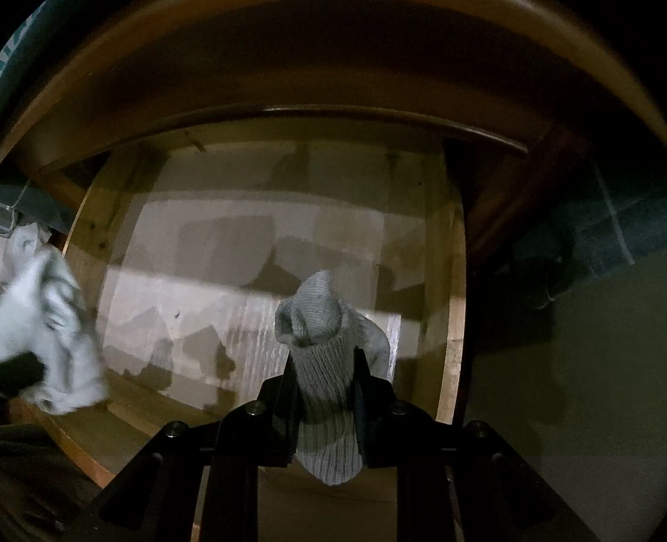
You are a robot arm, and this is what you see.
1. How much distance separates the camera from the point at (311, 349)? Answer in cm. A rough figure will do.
9
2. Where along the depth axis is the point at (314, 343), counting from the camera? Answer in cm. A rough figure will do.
10
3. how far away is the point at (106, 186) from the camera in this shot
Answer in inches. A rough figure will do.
9
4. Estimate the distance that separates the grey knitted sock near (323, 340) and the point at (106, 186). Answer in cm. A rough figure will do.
32
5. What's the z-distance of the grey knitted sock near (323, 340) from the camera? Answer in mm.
95
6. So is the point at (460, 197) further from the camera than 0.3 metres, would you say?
No.
